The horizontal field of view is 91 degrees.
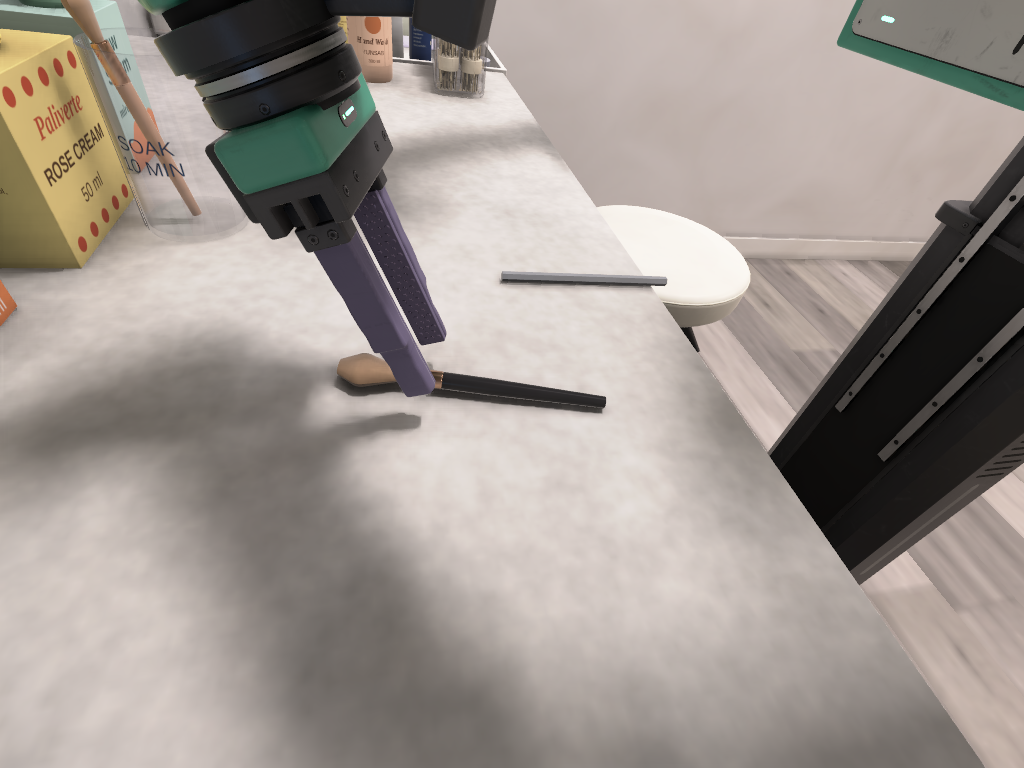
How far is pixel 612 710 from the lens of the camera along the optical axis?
0.204m

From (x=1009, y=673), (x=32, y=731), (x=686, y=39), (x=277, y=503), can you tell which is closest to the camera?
(x=32, y=731)

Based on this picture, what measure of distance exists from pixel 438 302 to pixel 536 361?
0.096m

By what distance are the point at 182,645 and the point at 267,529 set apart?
0.055 metres

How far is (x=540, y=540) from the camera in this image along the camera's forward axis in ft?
0.838

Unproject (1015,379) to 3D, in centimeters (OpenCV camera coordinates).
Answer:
(44.5, -0.4, 44.4)

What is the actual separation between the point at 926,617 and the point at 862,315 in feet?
4.437

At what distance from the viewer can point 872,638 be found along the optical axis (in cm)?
24.1

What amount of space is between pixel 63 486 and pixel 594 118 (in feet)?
6.172

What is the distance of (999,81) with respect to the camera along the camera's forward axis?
294mm

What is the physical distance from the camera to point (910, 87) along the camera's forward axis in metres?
1.916

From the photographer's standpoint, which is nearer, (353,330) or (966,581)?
(353,330)

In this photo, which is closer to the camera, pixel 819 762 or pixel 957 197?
pixel 819 762

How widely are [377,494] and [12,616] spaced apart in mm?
147

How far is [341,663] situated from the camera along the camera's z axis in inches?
8.03

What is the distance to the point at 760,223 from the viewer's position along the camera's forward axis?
87.33 inches

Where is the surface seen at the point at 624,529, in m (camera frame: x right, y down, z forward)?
(0.060, 0.077, 0.267)

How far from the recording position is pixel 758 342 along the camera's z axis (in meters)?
1.839

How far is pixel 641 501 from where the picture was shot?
281 mm

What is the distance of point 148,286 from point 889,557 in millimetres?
839

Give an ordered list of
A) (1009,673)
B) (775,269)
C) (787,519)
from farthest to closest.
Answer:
(775,269)
(1009,673)
(787,519)

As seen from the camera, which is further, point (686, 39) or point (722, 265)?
point (686, 39)

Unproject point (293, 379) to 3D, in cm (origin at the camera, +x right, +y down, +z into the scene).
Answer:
(-13.6, -0.3, 31.4)
